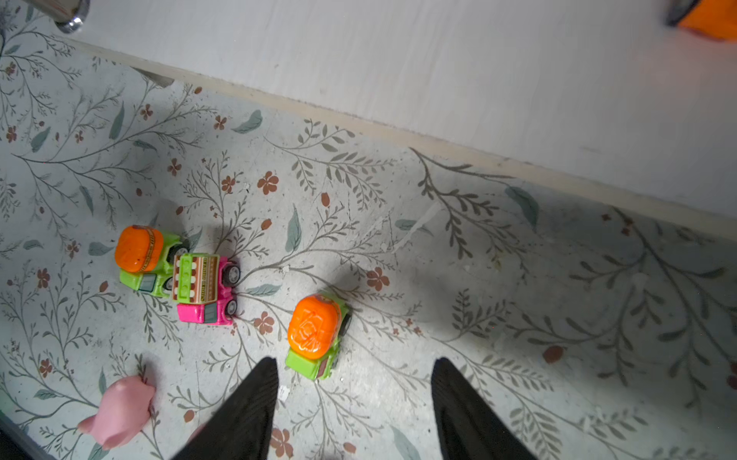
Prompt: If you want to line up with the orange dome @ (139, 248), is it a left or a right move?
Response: left

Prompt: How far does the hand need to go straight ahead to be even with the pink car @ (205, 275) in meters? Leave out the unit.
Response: 0.076

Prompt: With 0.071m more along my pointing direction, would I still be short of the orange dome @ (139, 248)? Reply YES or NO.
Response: YES.

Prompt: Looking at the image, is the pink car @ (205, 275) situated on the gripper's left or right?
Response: left

